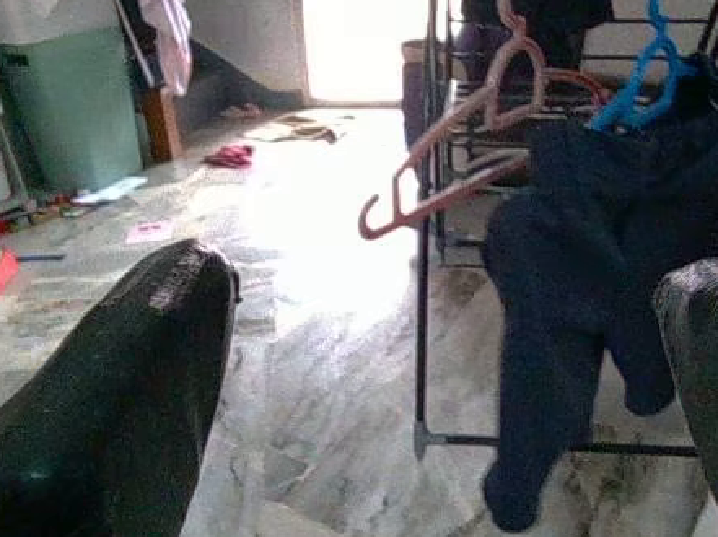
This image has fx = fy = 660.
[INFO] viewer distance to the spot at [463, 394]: 1266mm
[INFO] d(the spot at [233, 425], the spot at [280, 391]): 121mm
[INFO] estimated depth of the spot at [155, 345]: 73mm
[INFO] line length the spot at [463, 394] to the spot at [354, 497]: 316mm
